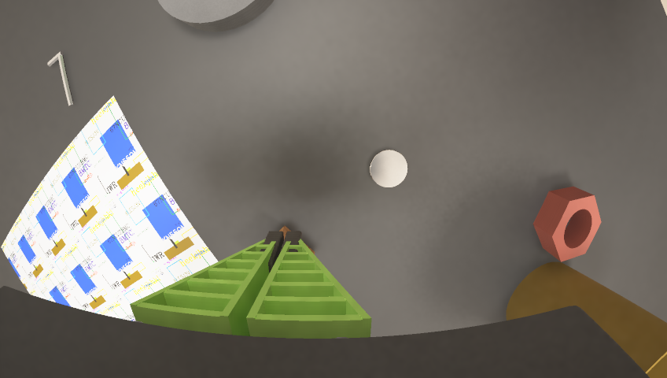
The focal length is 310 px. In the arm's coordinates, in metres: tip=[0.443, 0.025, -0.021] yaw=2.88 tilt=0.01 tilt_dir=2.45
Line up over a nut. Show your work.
Nut: at (558, 217)
Spot straight below the gripper: (299, 206)
Offset right in the picture ≈ 0.142 m
Offset up in the picture ≈ -0.005 m
Picture right, in the arm's axes = (cos(yaw), sin(yaw)) = (cos(2.88), sin(2.88)) = (-0.966, 0.259)
Picture up, in the arm's axes = (-sin(yaw), cos(yaw)) = (-0.259, -0.966)
Move = offset right × picture right + offset up × picture up = 0.142 × (-0.966, 0.259) + (-0.005) × (-0.259, -0.966) = (-0.136, 0.042) m
Target = tip + move = (0.443, 0.025) + (-0.136, 0.042) = (0.307, 0.067) m
Length of the move = √((-0.136)² + 0.042²) = 0.142 m
Already lined up (within 0.02 m)? 0.142 ≥ 0.02, so no
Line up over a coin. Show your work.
Coin: at (388, 168)
Spot straight below the gripper: (299, 206)
Offset right in the picture ≈ 0.045 m
Offset up in the picture ≈ 0.019 m
Picture right, in the arm's axes = (cos(yaw), sin(yaw)) = (cos(2.88), sin(2.88)) = (-0.966, 0.259)
Picture up, in the arm's axes = (-sin(yaw), cos(yaw)) = (-0.259, -0.966)
Move = offset right × picture right + offset up × picture up = 0.045 × (-0.966, 0.259) + 0.019 × (-0.259, -0.966) = (-0.048, -0.007) m
Target = tip + move = (0.443, 0.025) + (-0.048, -0.007) = (0.395, 0.018) m
Length of the move = √((-0.048)² + (-0.007)²) = 0.049 m
Already lined up (within 0.02 m)? 0.049 ≥ 0.02, so no
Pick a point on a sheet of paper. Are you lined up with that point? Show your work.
Sheet of paper: at (103, 225)
Spot straight below the gripper: (299, 206)
Offset right in the picture ≈ -0.127 m
Offset up in the picture ≈ -0.012 m
Picture right, in the arm's axes = (cos(yaw), sin(yaw)) = (cos(2.88), sin(2.88)) = (-0.966, 0.259)
Picture up, in the arm's axes = (-sin(yaw), cos(yaw)) = (-0.259, -0.966)
Move = offset right × picture right + offset up × picture up = -0.127 × (-0.966, 0.259) + (-0.012) × (-0.259, -0.966) = (0.126, -0.021) m
Target = tip + move = (0.443, 0.025) + (0.126, -0.021) = (0.569, 0.004) m
Length of the move = √(0.126² + (-0.021)²) = 0.128 m
Lined up (within 0.02 m)? 0.128 ≥ 0.02, so no
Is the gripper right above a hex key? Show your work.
Hex key: at (64, 75)
Spot straight below the gripper: (299, 206)
Offset right in the picture ≈ -0.144 m
Offset up in the picture ≈ 0.084 m
Picture right, in the arm's axes = (cos(yaw), sin(yaw)) = (cos(2.88), sin(2.88)) = (-0.966, 0.259)
Picture up, in the arm's axes = (-sin(yaw), cos(yaw)) = (-0.259, -0.966)
Move = offset right × picture right + offset up × picture up = -0.144 × (-0.966, 0.259) + 0.084 × (-0.259, -0.966) = (0.117, -0.118) m
Target = tip + move = (0.443, 0.025) + (0.117, -0.118) = (0.560, -0.093) m
Length of the move = √(0.117² + (-0.118)²) = 0.166 m
Lined up (within 0.02 m)? 0.166 ≥ 0.02, so no
